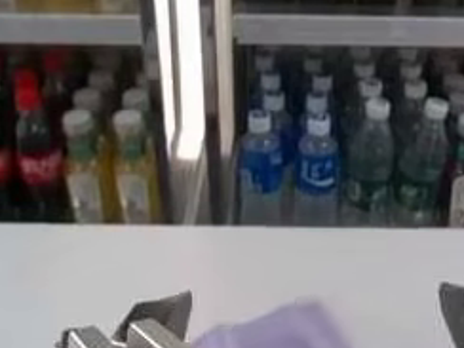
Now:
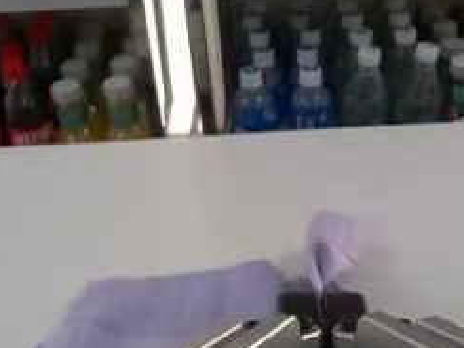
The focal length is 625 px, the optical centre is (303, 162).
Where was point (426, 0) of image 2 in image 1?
[439, 52]
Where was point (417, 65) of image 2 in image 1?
[425, 121]
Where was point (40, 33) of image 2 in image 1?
[57, 60]
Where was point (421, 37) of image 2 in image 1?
[431, 91]
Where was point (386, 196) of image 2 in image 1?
[375, 309]
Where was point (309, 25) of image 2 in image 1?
[321, 70]
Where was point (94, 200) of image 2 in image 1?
[90, 290]
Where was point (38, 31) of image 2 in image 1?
[55, 58]
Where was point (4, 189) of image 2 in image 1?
[4, 270]
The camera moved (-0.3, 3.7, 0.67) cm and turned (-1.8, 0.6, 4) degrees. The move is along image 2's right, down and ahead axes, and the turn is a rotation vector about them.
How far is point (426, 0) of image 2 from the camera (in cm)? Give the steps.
Same point in image 1: (439, 52)
Lens distortion: small
With the camera's turn undone = (439, 52) rotated by (1.8, -0.6, -4) degrees = (424, 23)
Disparity in y = 23 - 0 = 23 px
Pixels from centre = 23 - 162 = -139 px
Depth = (focal length * move down - pixels from centre * move ahead) / disparity = (625 * 3.7 - (-139) * 0.67) / 23 = (2312.5 - (-93.13)) / 23 = 2405.63 / 23 = 104.6 cm
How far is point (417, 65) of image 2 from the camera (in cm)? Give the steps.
Same point in image 1: (425, 121)
Lens distortion: small
With the camera's turn undone = (425, 121) rotated by (1.8, -0.6, -4) degrees = (415, 93)
Disparity in y = 93 - 65 = 28 px
Pixels from centre = 93 - 162 = -69 px
Depth = (focal length * move down - pixels from centre * move ahead) / disparity = (625 * 3.7 - (-69) * 0.67) / 28 = (2312.5 - (-46.23)) / 28 = 2358.73 / 28 = 84.2 cm
